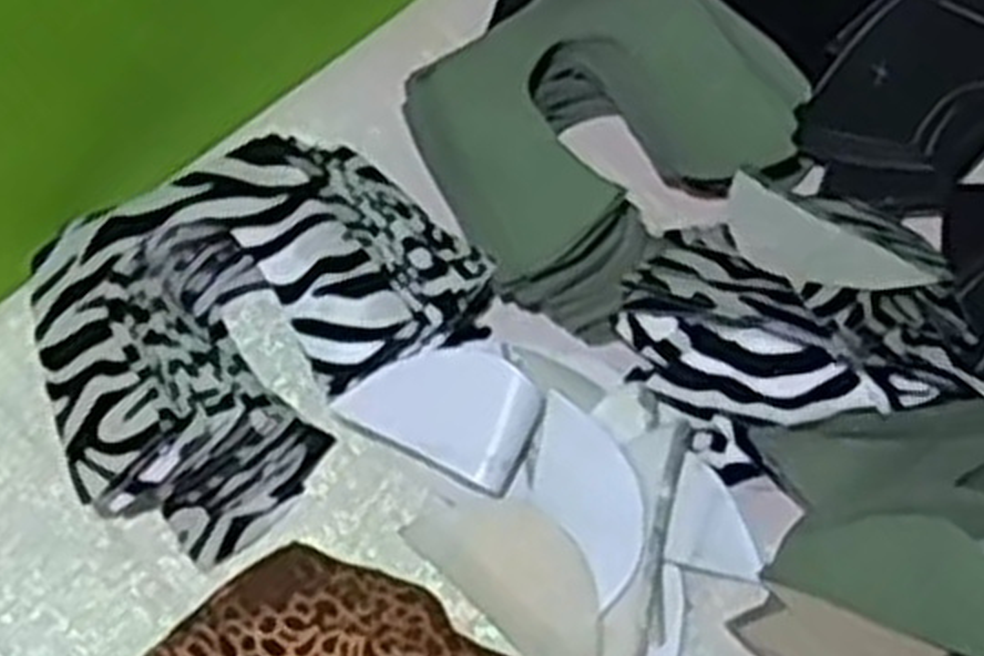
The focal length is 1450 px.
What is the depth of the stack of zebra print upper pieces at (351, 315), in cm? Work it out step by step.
Edges: (75, 494), (409, 196)
Actual size: about 19.4 cm
Size in the image = sqrt((409 - 75)^2 + (494 - 196)^2) = 448 px
Distance from the camera = focal length * actual size / size in the image = 1450 * 19.4 / 448 = 62.8 cm
